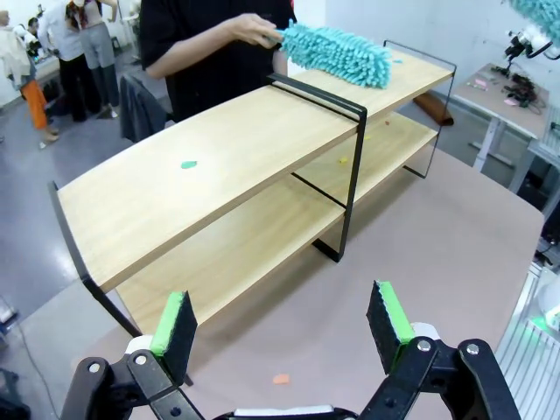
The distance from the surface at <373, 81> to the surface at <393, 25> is 94.5 in.
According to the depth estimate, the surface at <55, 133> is 106.0 in from the camera.
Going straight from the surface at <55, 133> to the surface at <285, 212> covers 129.9 in.
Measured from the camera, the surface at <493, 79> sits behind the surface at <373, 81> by 49.1 in.
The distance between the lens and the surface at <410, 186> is 33.2 in.
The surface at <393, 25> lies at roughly 90.3 in from the camera.
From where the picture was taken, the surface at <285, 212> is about 22.3 in away.
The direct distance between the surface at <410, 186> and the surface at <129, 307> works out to 29.7 in.
